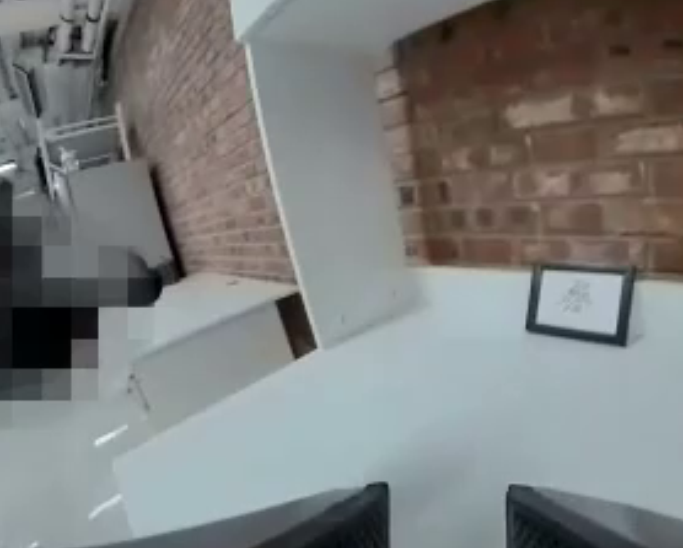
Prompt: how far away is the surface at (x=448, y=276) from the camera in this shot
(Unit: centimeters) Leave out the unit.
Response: 67.2

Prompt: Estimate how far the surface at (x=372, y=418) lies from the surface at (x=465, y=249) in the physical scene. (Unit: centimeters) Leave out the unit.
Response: 42.9

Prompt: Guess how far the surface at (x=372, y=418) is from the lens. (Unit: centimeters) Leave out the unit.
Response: 42.4

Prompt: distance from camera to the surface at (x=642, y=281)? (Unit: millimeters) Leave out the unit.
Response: 387

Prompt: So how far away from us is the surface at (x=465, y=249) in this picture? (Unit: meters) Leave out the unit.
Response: 0.719

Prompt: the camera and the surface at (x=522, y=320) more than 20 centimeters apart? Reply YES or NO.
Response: YES

